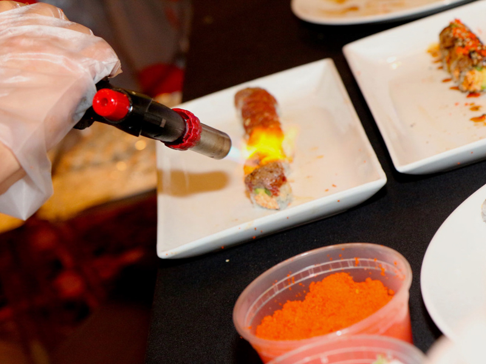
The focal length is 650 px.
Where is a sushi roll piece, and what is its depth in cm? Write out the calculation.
Position in the image: (263, 149)
Opposite edges: (254, 87), (273, 208)
Apparent size = √((273 - 254)² + (208 - 87)²) = 122 px
Physical size ≈ 13.3 cm
Depth = focal length · physical size / apparent size = 650 · 13.3 / 122 = 70.9 cm
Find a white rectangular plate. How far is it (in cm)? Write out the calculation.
Position in the image: (311, 177)
Opposite edges: (158, 224), (357, 117)
Apparent size = √((357 - 158)² + (224 - 117)²) = 226 px
Physical size ≈ 24.5 cm
Depth = focal length · physical size / apparent size = 650 · 24.5 / 226 = 70.5 cm
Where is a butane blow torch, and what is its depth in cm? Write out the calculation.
Position in the image: (154, 122)
Opposite edges: (93, 101), (229, 146)
Apparent size = √((229 - 93)² + (146 - 101)²) = 143 px
Physical size ≈ 12.0 cm
Depth = focal length · physical size / apparent size = 650 · 12.0 / 143 = 54.5 cm
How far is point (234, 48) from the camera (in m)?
0.95
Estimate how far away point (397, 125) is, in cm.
68.4
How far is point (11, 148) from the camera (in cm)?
52.4
